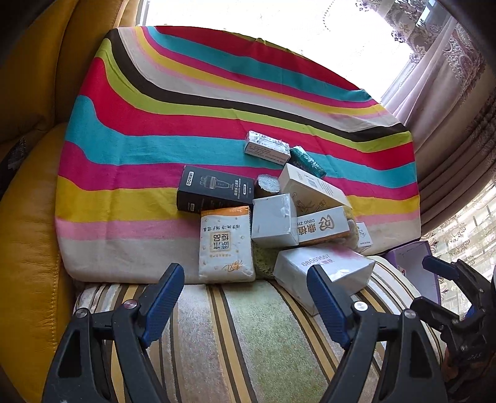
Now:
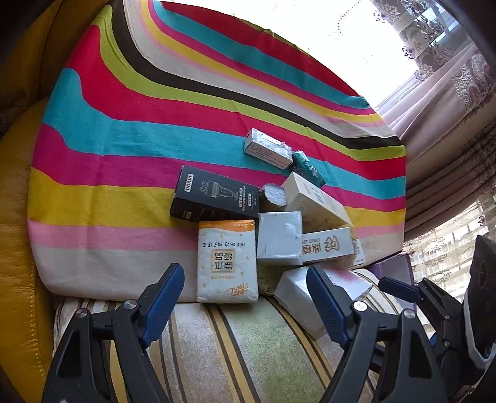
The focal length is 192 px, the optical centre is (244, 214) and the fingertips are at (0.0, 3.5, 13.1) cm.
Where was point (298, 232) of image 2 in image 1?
[287, 211]
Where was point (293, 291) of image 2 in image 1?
[289, 269]
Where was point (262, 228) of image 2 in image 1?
[256, 212]
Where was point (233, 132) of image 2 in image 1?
[233, 136]
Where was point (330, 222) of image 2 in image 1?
[326, 205]
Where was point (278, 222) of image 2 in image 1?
[269, 204]
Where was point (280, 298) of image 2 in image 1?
[278, 277]
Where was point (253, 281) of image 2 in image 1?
[248, 258]
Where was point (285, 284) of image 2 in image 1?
[281, 262]
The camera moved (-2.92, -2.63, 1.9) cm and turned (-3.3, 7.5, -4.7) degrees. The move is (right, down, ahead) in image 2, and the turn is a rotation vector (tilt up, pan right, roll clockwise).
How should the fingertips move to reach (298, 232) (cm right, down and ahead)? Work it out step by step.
In image 1: (287, 211)
Lens distortion: small
Without the rotation = (287, 211) rotated by (3.3, -7.5, 4.7) degrees = (262, 203)
Disparity in x = 262 − 298 = -36 px
Pixels from centre = 262 − 244 = 18 px
Depth = (focal length × move right − pixels from centre × move ahead) / disparity = (192 × (-2.92) − 18 × 1.9) / (-36) = (-560.64 − 34.2) / (-36) = -594.84 / (-36) = 16.5 cm
Right of the camera ≈ 4.8 cm
Down from the camera ≈ 1.6 cm
From the fingertips = (right, down, depth) − fingertips = (4.8, 1.6, 16.5) − (0.0, 3.5, 13.1) = (4.8, -1.9, 3.4) cm
Between the fingers? no
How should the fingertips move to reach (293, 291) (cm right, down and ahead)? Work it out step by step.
In image 1: (289, 269)
Lens distortion: too large to triangulate
Depth by eye ≈ 15.5 cm
Right of the camera ≈ 4.3 cm
Down from the camera ≈ 6.8 cm
From the fingertips = (right, down, depth) − fingertips = (4.3, 6.8, 15.5) − (0.0, 3.5, 13.1) = (4.3, 3.3, 2.4) cm
Between the fingers? no
